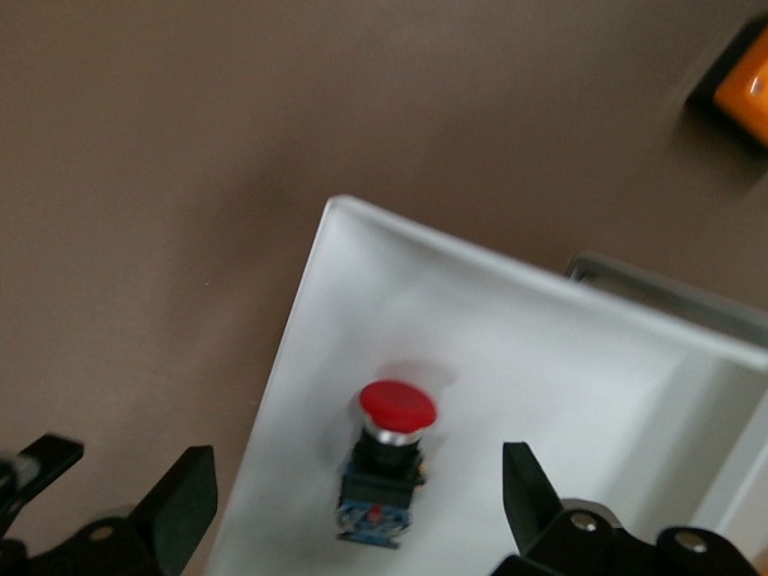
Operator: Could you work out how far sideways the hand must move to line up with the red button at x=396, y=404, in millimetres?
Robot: right: 13 millimetres
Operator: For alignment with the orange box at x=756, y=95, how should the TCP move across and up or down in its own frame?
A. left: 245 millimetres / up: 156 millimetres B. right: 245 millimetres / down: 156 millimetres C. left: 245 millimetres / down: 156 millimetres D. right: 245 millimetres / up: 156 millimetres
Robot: D
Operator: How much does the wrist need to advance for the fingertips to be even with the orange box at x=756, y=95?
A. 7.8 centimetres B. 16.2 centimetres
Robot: B
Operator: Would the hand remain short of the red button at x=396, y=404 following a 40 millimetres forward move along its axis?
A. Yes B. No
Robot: A
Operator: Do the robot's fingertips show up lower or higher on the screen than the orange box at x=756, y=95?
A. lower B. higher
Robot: A
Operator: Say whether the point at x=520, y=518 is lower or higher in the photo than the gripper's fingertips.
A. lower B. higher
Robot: A
